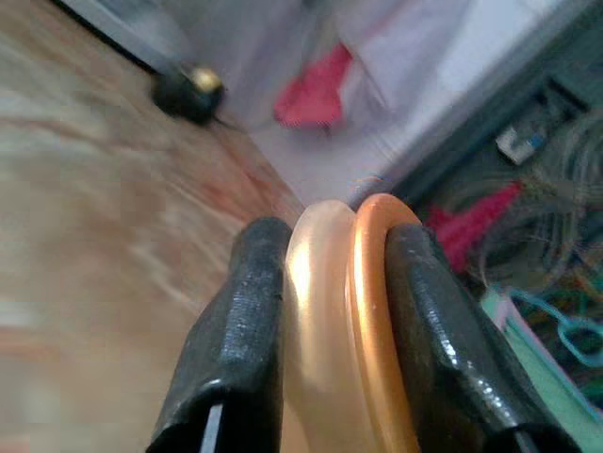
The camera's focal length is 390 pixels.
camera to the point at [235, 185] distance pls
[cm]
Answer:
I'd estimate 53.7 centimetres.
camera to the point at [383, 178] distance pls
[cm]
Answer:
I'd estimate 72.6 centimetres.
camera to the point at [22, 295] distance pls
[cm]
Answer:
I'd estimate 20.7 centimetres.
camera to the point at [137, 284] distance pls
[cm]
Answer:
I'd estimate 27.5 centimetres.
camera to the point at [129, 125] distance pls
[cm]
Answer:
I'd estimate 43.6 centimetres.
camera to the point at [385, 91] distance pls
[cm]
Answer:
I'd estimate 66.3 centimetres.
